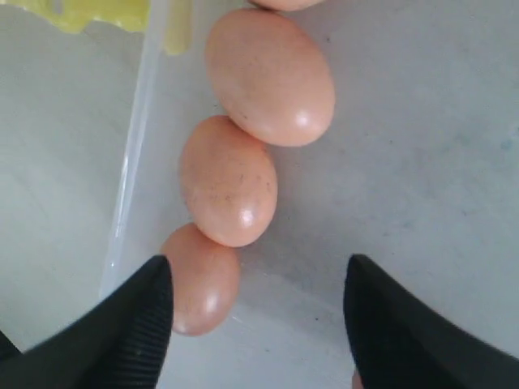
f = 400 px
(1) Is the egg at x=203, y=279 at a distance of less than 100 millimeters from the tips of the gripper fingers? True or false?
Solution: True
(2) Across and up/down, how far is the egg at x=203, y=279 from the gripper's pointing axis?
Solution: 22 millimeters to the left, 30 millimeters down
